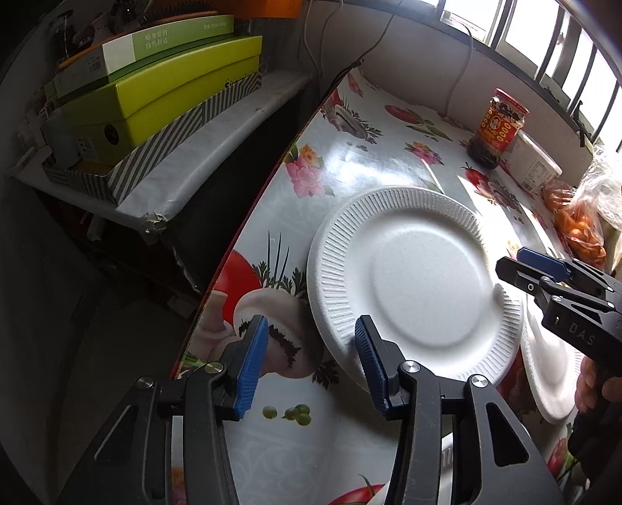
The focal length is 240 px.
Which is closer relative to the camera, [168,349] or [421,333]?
[421,333]

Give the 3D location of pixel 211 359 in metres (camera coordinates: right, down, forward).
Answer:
(-0.052, 0.052, 0.111)

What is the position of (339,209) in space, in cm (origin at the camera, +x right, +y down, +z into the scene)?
(2.1, -3.6, 16.5)

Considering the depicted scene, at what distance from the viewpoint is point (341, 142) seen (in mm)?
233

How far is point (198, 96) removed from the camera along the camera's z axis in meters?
0.206

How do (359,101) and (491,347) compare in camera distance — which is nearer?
(491,347)

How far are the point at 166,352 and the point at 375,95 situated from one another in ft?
2.971

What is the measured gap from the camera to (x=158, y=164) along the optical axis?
0.199 metres

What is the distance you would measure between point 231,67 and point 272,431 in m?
0.384

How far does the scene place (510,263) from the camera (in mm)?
136

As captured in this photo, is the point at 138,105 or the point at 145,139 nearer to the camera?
the point at 138,105

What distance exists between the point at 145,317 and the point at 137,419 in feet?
2.789

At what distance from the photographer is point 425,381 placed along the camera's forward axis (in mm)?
67

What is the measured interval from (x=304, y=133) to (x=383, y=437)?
0.237 meters

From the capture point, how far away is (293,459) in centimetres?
9.4

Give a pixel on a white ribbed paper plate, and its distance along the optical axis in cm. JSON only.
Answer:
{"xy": [412, 284], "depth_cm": 15.5}

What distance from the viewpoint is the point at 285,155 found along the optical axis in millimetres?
172

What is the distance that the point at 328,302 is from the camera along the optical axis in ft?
0.434
